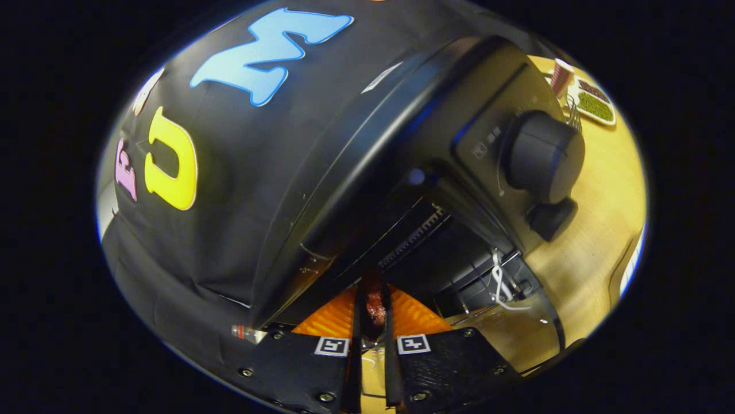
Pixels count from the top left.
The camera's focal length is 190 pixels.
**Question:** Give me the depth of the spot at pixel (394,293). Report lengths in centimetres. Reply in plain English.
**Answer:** It's 11.3 cm away.

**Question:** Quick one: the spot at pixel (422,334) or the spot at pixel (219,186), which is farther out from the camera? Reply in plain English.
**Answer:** The spot at pixel (219,186), I'd say.

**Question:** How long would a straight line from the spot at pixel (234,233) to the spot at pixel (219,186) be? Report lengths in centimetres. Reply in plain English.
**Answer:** It comes to 15.7 cm.

